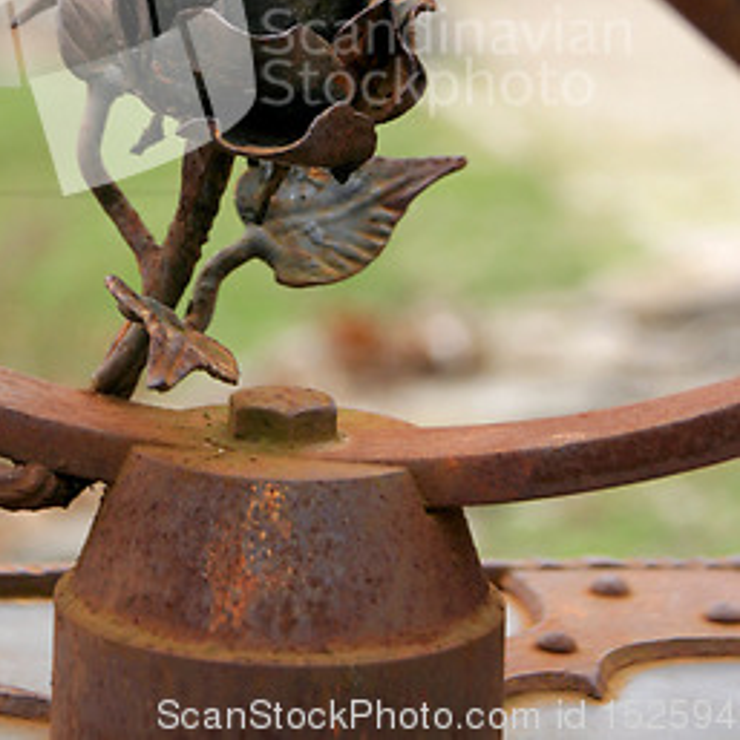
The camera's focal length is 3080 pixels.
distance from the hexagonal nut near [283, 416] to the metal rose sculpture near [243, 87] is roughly 8.2 cm
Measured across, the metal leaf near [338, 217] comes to 2.5 cm.
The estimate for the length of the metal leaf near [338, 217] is 5.2 cm.
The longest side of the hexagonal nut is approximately 2.4 cm.
